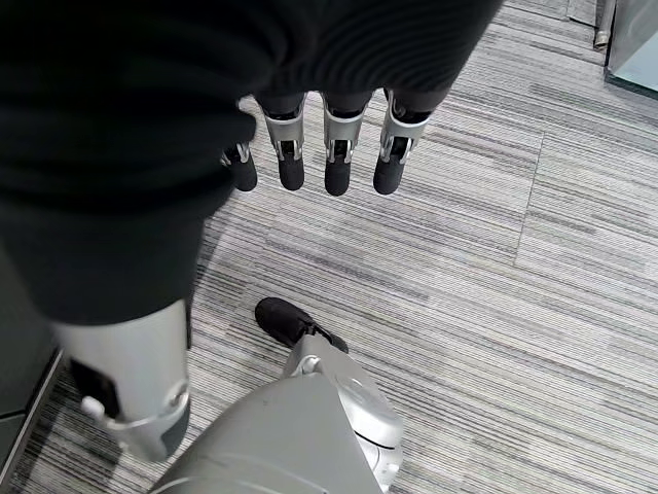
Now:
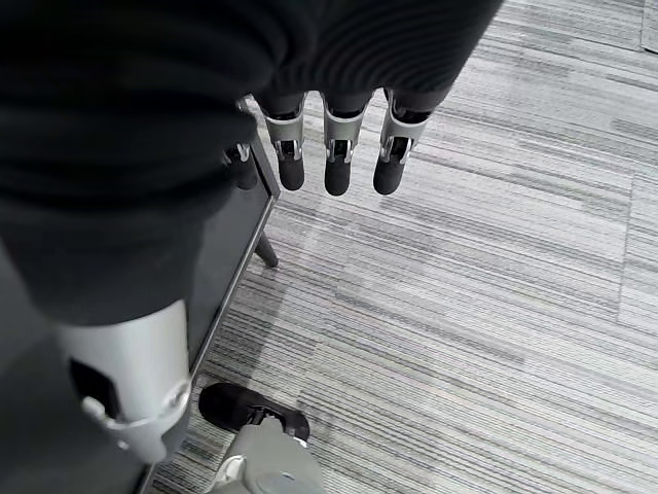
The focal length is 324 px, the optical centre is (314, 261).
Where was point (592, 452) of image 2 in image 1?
[483, 376]
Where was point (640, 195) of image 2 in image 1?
[547, 153]
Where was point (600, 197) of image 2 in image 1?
[511, 155]
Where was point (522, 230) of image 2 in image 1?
[438, 184]
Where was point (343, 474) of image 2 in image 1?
hidden
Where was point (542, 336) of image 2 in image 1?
[446, 276]
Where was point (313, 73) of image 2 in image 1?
on the gripper
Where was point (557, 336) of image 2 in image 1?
[459, 276]
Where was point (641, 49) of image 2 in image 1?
[566, 19]
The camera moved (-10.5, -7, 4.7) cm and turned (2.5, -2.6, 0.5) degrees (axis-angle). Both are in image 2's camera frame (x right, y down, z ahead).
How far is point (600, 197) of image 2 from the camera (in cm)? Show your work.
In image 1: (511, 155)
Lens distortion: small
Without the rotation = (511, 155) rotated by (-2.5, 2.6, -0.5) degrees = (528, 166)
Disparity in x = 528 − 600 = -72 px
Pixels from centre = 528 − 314 = 214 px
Depth = (focal length × move right − pixels from centre × move ahead) ÷ disparity = (324 × (-10.5) − 214 × 4.7) ÷ (-72) = (-3402 − 1005.8) ÷ (-72) = -4407.8 ÷ (-72) = 61.2 cm
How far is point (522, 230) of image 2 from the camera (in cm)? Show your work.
In image 1: (438, 184)
Lens distortion: small
Without the rotation = (438, 184) rotated by (-2.5, 2.6, -0.5) degrees = (453, 196)
Disparity in x = 453 − 522 = -69 px
Pixels from centre = 453 − 314 = 139 px
Depth = (focal length × move right − pixels from centre × move ahead) ÷ disparity = (324 × (-10.5) − 139 × 4.7) ÷ (-69) = (-3402 − 653.3) ÷ (-69) = -4055.3 ÷ (-69) = 58.8 cm
